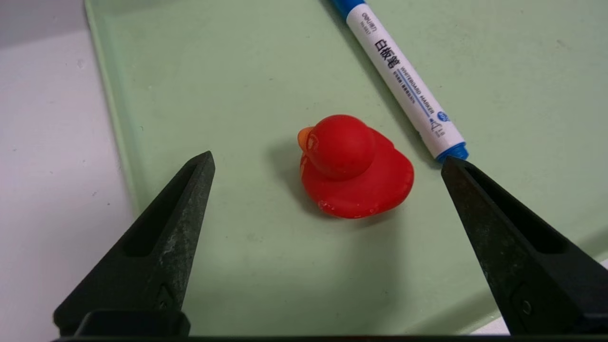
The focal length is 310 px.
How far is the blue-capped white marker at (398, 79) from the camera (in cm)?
17.0
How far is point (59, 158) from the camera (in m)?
0.155
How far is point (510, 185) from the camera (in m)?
0.167
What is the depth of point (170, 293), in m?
0.078
